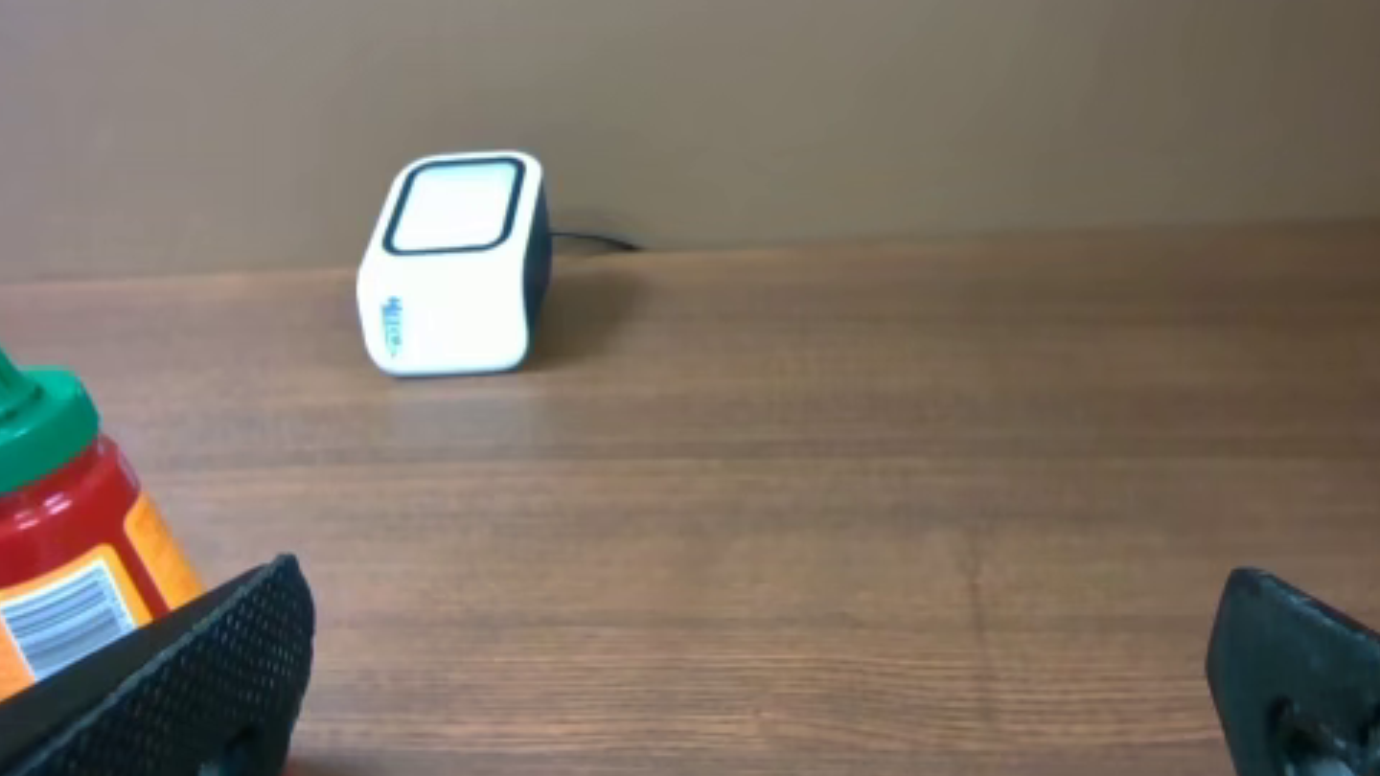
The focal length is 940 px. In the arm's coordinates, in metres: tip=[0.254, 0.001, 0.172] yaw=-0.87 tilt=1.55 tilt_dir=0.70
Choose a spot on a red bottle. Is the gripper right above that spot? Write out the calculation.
Red bottle: pixel (53, 570)
Where the gripper would land: below the image
Offset right in the image: about -0.163 m
Offset up in the image: about 0.087 m
Image right, in the arm's axes = (cos(yaw), sin(yaw)) = (cos(-0.87), sin(-0.87)) = (0.645, -0.764)
Image up, in the arm's axes = (-sin(yaw), cos(yaw)) = (0.764, 0.645)
Move = offset right * image right + offset up * image up = -0.163 * (0.645, -0.764) + 0.087 * (0.764, 0.645) = (-0.039, 0.181) m
Target = tip + move = (0.254, 0.001) + (-0.039, 0.181) = (0.215, 0.182) m
Distance to move = sqrt((-0.039)^2 + 0.181^2) = 0.185 m
Lined up (within 0.02 m)? 0.185 >= 0.02, so no
